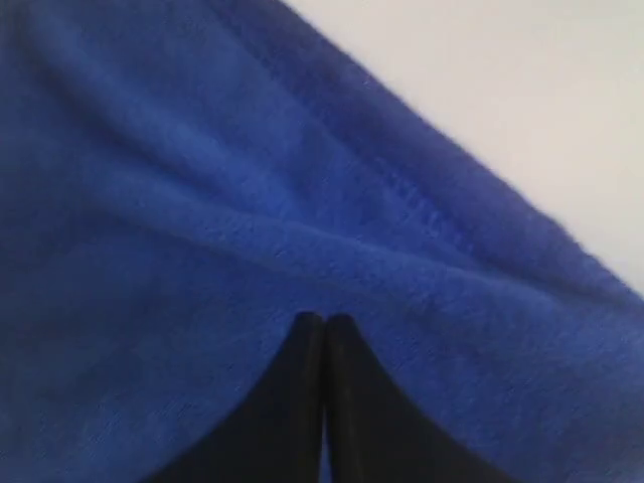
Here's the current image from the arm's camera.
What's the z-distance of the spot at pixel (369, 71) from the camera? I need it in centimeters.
16.6cm
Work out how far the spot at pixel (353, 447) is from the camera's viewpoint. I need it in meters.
0.066m
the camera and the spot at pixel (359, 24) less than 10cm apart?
no
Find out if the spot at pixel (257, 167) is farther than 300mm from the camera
no
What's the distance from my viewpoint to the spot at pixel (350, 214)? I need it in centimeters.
16.5cm
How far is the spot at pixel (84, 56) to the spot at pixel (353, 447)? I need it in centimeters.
17.3cm
